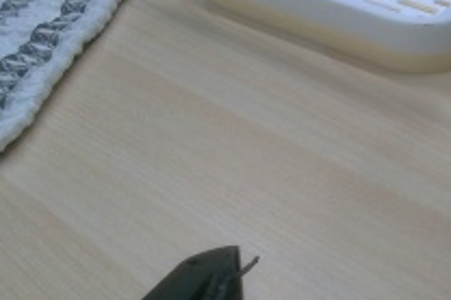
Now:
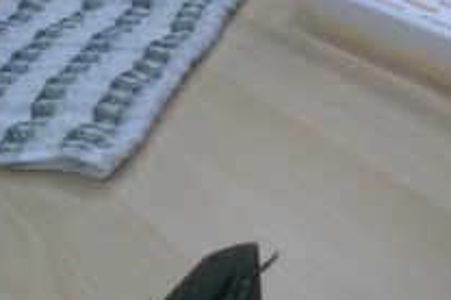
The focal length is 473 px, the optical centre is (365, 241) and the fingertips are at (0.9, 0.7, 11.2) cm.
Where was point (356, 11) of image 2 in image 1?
out of view
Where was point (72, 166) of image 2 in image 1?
out of view
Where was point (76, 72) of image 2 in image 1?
out of view
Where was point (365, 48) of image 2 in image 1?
[264, 21]
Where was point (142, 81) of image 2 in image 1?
[28, 63]
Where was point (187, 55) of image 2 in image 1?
[78, 36]
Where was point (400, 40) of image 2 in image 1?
[294, 9]
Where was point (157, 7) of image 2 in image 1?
out of view
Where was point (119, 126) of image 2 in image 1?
[3, 109]
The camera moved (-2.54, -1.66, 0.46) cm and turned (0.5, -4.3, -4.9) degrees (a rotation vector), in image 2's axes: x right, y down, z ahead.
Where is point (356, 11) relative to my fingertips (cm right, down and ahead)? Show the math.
In image 1: out of view, so can't triangulate
Depth ≈ 23.5 cm
Right of the camera = (x - centre x) * depth / focal length = (356 - 365) * 23.5 / 473 = -0.4 cm
Down from the camera = (y - centre y) * depth / focal length = (11 - 241) * 23.5 / 473 = -11.4 cm
From the fingertips = (right, down, depth) - fingertips = (-0.4, -11.4, 23.5) - (0.9, 0.7, 11.2) = (-1.3, -12.1, 12.3) cm
Between the fingers? no
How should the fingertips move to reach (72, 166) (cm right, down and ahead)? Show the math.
In image 1: out of view, so can't triangulate
Depth ≈ 19.5 cm
Right of the camera = (x - centre x) * depth / focal length = (72 - 365) * 19.5 / 473 = -12.1 cm
Down from the camera = (y - centre y) * depth / focal length = (166 - 241) * 19.5 / 473 = -3.1 cm
From the fingertips = (right, down, depth) - fingertips = (-12.1, -3.1, 19.5) - (0.9, 0.7, 11.2) = (-13.0, -3.8, 8.3) cm
Between the fingers? no
